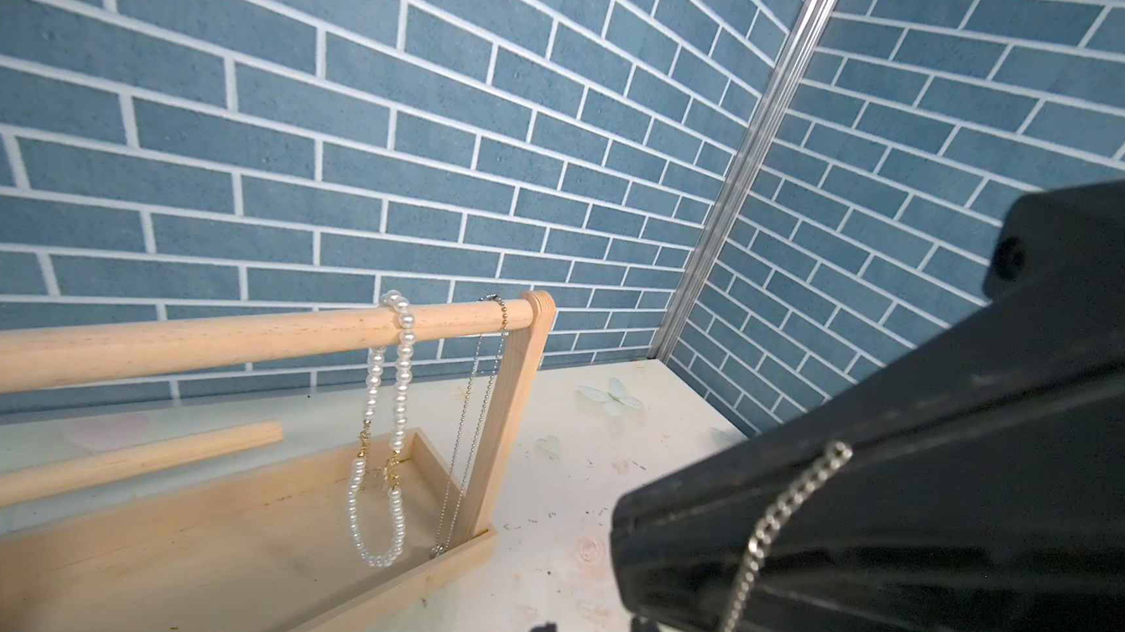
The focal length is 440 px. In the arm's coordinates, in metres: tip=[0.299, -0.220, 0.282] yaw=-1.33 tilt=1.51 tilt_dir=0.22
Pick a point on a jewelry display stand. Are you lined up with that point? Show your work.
Jewelry display stand: at (152, 604)
Where the gripper would land, going straight down: (592, 630)
Error right in the image ≈ -0.216 m
Error up in the image ≈ 0.127 m
Image right, in the arm's axes = (cos(yaw), sin(yaw)) = (cos(-1.33), sin(-1.33)) = (0.238, -0.971)
Image up, in the arm's axes = (-sin(yaw), cos(yaw)) = (0.971, 0.238)
Move = error right * image right + error up * image up = -0.216 * (0.238, -0.971) + 0.127 * (0.971, 0.238) = (0.072, 0.240) m
Target = tip + move = (0.299, -0.220) + (0.072, 0.240) = (0.371, 0.020) m
Distance to move = sqrt(0.072^2 + 0.240^2) = 0.251 m
Lined up (within 0.02 m)? 0.251 >= 0.02, so no
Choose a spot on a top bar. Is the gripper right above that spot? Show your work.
Top bar: at (99, 352)
Where the gripper would land, going straight down: (592, 630)
Error right in the image ≈ -0.150 m
Error up in the image ≈ 0.060 m
Image right, in the arm's axes = (cos(yaw), sin(yaw)) = (cos(-1.33), sin(-1.33)) = (0.238, -0.971)
Image up, in the arm's axes = (-sin(yaw), cos(yaw)) = (0.971, 0.238)
Move = error right * image right + error up * image up = -0.150 * (0.238, -0.971) + 0.060 * (0.971, 0.238) = (0.023, 0.160) m
Target = tip + move = (0.299, -0.220) + (0.023, 0.160) = (0.322, -0.060) m
Distance to move = sqrt(0.023^2 + 0.160^2) = 0.162 m
Lined up (within 0.02 m)? 0.162 >= 0.02, so no
